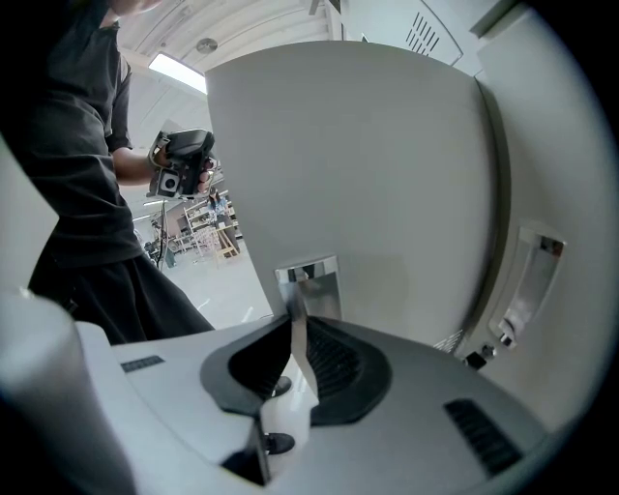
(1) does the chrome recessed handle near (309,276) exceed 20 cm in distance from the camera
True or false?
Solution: False
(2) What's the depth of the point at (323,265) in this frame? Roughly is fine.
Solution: 10 cm or so.
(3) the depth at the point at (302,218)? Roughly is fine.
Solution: Around 10 cm.
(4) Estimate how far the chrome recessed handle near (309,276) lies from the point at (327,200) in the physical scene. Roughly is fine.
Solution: Close to 5 cm.
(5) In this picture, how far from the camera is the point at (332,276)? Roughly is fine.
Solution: Depth: 10 cm.
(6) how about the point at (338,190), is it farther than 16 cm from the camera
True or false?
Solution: False
